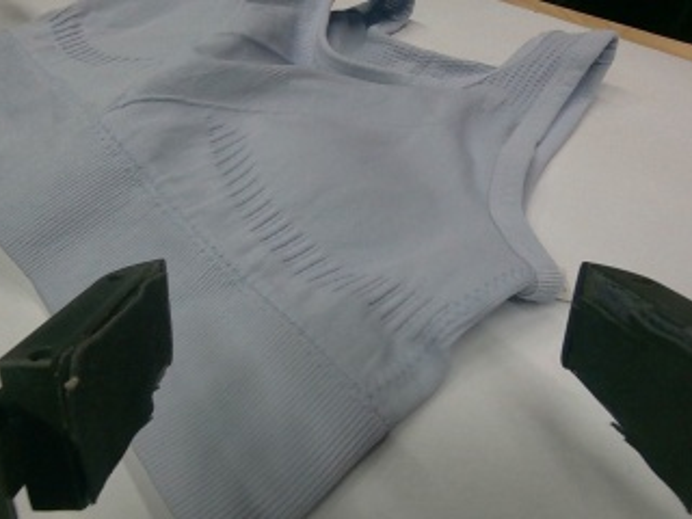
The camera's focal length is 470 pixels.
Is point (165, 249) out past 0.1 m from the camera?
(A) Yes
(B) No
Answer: A
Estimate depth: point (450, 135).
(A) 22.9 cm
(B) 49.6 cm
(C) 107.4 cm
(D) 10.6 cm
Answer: A
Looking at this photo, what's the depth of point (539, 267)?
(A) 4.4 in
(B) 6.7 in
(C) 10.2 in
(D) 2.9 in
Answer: B
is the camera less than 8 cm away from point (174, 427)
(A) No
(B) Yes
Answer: A
